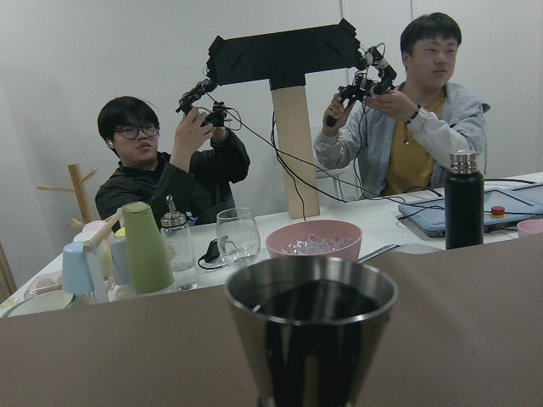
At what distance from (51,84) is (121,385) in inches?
90.11

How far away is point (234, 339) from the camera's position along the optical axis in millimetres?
482

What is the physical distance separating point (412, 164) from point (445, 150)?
302 millimetres

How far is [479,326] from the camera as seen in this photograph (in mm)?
441

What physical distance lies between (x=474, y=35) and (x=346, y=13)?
827 mm

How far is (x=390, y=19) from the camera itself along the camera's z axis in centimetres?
235.4

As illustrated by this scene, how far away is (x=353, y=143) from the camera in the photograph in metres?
1.535

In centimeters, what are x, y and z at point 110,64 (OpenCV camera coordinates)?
(-91.7, -80.2, 224.4)

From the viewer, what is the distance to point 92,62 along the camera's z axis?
223.0cm

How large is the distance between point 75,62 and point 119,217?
5.721 ft

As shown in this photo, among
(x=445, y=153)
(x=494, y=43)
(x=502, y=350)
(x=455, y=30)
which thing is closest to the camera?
(x=502, y=350)

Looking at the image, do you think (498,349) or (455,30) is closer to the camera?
(498,349)

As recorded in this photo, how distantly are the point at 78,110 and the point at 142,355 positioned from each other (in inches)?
85.98

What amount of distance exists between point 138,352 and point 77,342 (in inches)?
3.97

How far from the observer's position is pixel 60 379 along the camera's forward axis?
45.2 centimetres

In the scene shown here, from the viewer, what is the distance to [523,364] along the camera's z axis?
0.377 metres

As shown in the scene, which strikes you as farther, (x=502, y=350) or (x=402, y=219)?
(x=402, y=219)

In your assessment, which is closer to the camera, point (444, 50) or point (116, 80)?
point (444, 50)

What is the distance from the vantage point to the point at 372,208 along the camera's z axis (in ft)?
4.056

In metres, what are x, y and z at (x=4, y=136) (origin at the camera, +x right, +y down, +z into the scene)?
(-1.548, -0.399, 2.275)

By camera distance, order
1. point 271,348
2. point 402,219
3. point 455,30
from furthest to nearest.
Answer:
point 455,30 > point 402,219 > point 271,348

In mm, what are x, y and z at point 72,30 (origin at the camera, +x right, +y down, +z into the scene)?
(-1102, -972, 2173)

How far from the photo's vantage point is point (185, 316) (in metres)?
0.548
